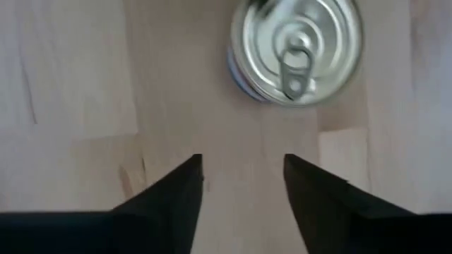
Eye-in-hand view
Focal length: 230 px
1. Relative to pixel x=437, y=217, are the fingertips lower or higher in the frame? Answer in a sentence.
In the frame, the fingertips appear higher than pixel x=437, y=217.
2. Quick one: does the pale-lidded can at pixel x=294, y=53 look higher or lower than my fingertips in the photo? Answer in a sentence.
The pale-lidded can at pixel x=294, y=53 is higher in the photo.
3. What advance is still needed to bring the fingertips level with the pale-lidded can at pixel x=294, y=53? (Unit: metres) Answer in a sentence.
For the fingertips to be even with the pale-lidded can at pixel x=294, y=53, the arm must advance 0.051m.
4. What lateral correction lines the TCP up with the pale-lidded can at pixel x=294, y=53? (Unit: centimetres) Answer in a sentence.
The TCP must translate sideways to align with the pale-lidded can at pixel x=294, y=53, by 3.1cm to the right.
